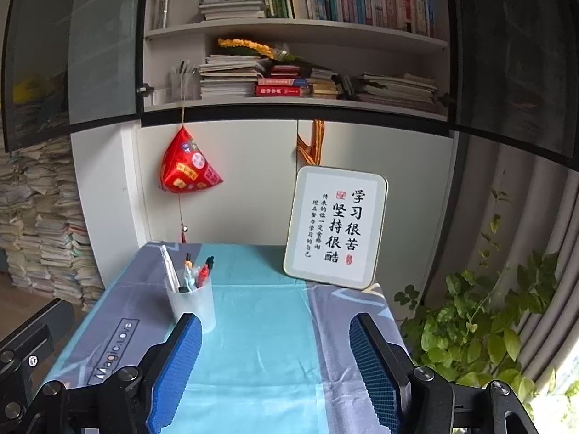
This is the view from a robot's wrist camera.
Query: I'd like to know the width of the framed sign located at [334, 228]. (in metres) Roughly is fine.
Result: The framed sign located at [334, 228] is roughly 0.19 metres across.
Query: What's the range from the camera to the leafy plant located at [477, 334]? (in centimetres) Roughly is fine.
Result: Seen from the camera, the leafy plant located at [477, 334] lies at a depth of 54 centimetres.
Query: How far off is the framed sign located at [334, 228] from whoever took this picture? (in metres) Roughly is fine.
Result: The framed sign located at [334, 228] appears at a camera distance of 0.57 metres.
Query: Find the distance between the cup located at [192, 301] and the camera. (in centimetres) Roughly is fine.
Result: Measured from the camera, the cup located at [192, 301] is 41 centimetres away.
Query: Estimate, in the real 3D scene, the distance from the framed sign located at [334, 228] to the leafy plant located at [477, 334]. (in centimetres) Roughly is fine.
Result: The segment joining the framed sign located at [334, 228] and the leafy plant located at [477, 334] has a length of 45 centimetres.
